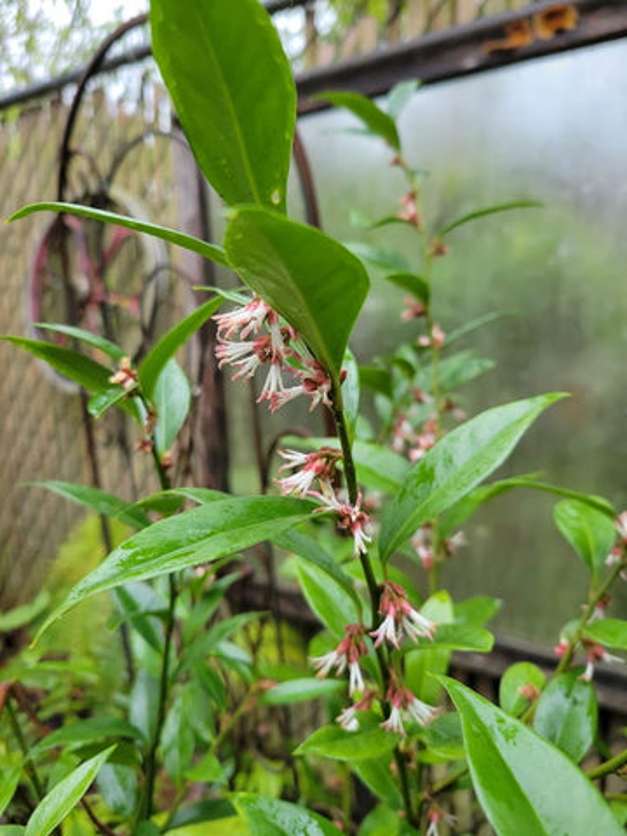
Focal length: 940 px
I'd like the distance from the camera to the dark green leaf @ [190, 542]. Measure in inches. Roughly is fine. 8 inches
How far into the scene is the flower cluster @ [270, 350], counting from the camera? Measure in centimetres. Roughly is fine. 22 centimetres
